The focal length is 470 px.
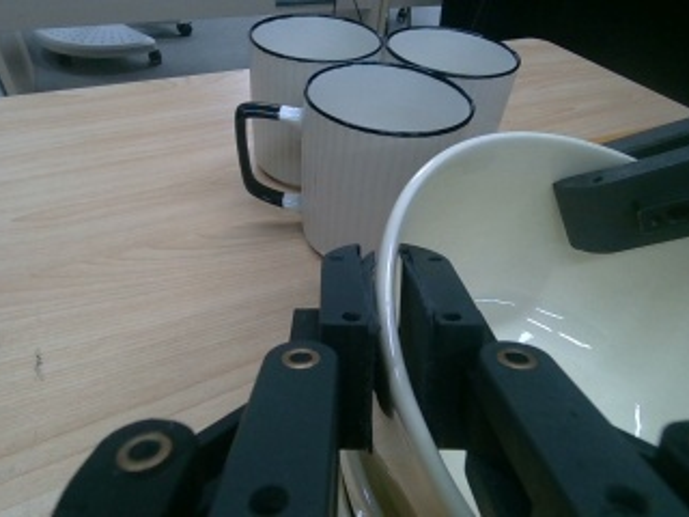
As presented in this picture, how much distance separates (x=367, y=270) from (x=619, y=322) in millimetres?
116

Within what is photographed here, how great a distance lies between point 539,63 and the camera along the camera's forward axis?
1.871 feet

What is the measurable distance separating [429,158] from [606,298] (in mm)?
99

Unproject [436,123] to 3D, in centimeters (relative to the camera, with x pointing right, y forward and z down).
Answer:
(5.2, 26.7, -7.7)

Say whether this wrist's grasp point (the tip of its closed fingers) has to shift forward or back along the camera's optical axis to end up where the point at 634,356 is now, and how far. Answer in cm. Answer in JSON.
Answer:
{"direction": "forward", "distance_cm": 5.2}

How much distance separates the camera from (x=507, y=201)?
14.6cm

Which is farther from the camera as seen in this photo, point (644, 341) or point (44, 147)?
point (44, 147)

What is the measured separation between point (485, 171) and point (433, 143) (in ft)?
0.295

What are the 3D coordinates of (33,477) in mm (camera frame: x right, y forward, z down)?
(-123, 181, 87)

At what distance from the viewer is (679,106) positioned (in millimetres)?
515

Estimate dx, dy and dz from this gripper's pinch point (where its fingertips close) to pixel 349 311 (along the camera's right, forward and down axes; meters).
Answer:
(-0.006, -0.033, 0.002)

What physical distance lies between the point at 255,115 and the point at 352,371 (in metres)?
0.203

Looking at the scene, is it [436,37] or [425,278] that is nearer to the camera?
[425,278]

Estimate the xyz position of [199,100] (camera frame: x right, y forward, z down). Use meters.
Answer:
(-0.132, 0.421, -0.144)

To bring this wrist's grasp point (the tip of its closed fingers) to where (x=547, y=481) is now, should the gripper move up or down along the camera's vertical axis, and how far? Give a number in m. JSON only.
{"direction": "down", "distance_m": 0.017}

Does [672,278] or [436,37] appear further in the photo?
[436,37]

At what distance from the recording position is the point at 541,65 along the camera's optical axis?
0.567m

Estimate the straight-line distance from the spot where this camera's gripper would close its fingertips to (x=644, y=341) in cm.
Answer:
11.2

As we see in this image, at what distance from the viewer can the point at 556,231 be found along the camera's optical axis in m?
0.155

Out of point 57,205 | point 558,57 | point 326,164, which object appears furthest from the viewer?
point 558,57

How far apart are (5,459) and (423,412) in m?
0.191

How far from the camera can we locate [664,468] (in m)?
0.055

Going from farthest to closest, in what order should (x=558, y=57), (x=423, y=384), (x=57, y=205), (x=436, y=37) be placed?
(x=558, y=57), (x=436, y=37), (x=57, y=205), (x=423, y=384)

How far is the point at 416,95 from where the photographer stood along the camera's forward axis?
0.901 feet

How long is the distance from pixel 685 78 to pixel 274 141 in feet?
3.959

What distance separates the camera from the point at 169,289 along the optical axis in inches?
10.12

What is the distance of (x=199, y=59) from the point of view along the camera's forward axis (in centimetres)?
188.7
